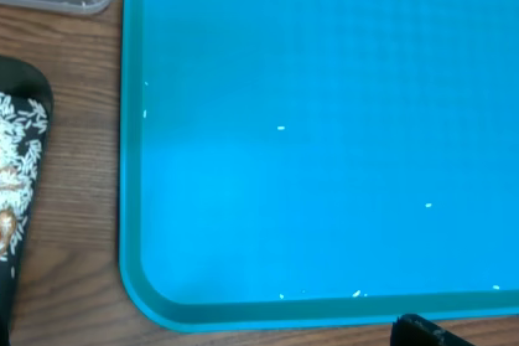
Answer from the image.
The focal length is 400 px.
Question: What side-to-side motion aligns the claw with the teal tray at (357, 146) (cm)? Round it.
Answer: right by 12 cm

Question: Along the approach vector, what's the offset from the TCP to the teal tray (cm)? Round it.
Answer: 22 cm

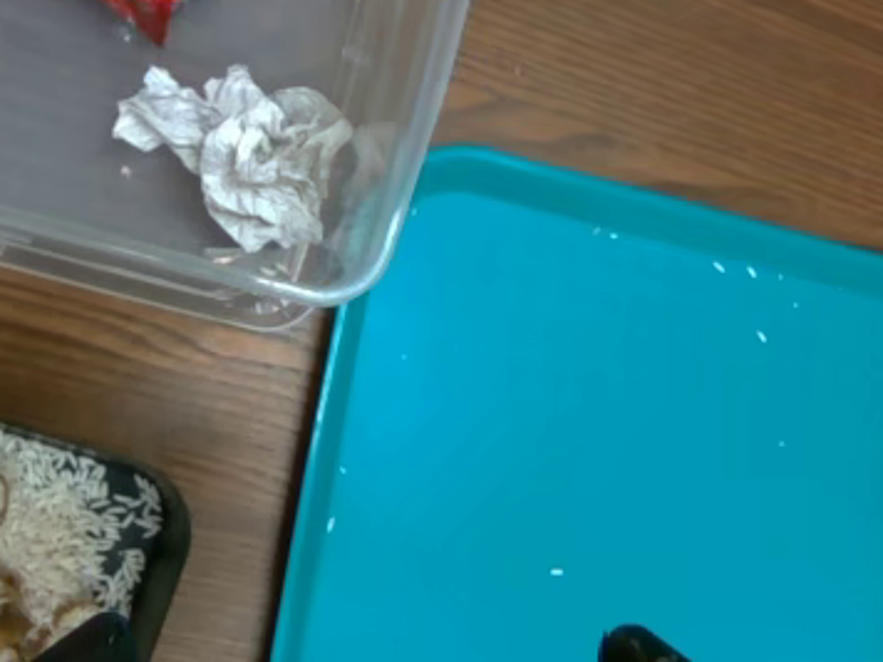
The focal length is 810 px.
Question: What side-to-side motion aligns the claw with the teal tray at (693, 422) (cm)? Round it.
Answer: right by 14 cm

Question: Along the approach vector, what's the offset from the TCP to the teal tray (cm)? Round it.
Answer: 24 cm

